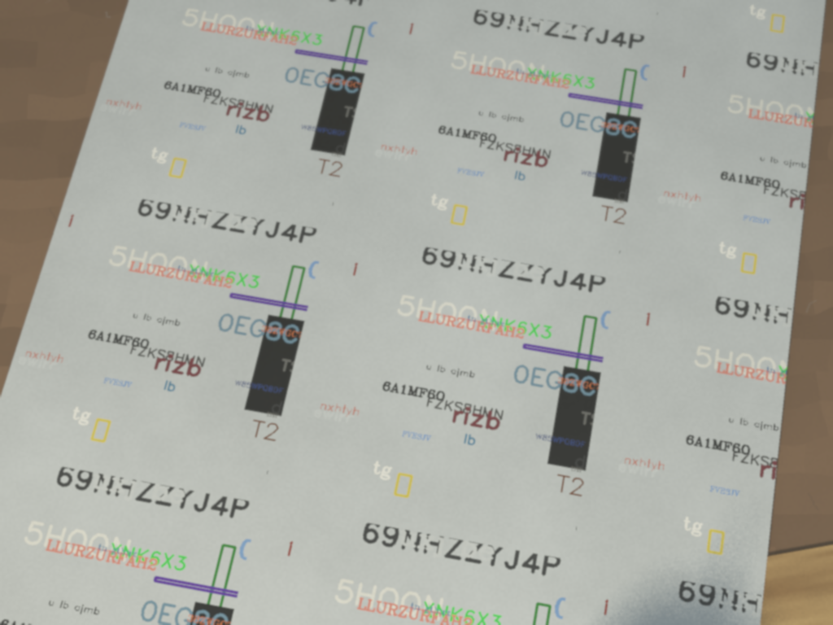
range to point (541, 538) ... 43.3 centimeters
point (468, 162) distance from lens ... 48.2 centimeters
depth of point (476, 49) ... 49.9 centimeters
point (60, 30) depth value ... 50.4 centimeters
